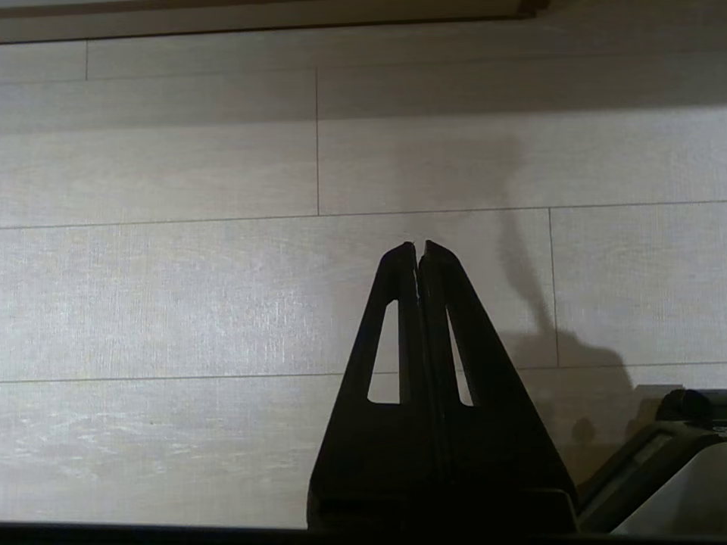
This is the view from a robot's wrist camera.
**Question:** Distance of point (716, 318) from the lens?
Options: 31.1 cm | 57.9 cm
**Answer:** 57.9 cm

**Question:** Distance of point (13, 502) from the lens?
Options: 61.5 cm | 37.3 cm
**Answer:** 61.5 cm

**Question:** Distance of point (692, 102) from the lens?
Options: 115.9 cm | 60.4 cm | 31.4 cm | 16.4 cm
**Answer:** 60.4 cm

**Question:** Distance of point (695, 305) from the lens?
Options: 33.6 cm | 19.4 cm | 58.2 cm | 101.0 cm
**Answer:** 58.2 cm

